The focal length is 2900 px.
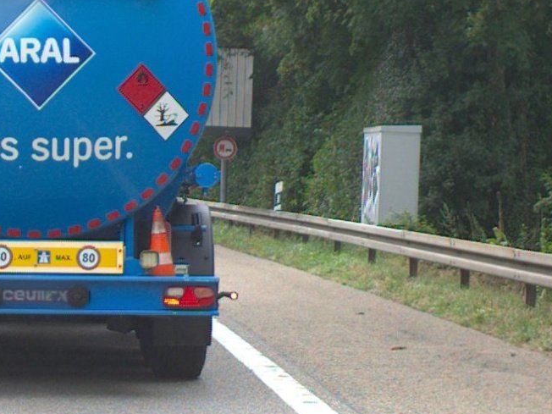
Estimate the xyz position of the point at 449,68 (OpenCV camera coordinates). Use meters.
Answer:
(2.96, -2.36, 49.78)

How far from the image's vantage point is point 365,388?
20189 mm

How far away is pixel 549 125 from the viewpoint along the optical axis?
165 ft

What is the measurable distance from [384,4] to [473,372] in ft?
90.9

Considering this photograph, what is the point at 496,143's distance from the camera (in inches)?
1931

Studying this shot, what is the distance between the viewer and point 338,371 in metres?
21.7

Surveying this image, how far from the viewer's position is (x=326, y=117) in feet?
226

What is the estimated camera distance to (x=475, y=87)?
164 ft

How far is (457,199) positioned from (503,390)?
29.0m

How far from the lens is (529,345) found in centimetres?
2546

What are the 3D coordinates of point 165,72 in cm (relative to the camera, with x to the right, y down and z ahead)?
(-70, -85, 1833)

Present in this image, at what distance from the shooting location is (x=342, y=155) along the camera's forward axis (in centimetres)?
6222

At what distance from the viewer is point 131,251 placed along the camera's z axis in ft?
59.9

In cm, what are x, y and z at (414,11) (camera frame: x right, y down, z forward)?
(232, -325, 4890)
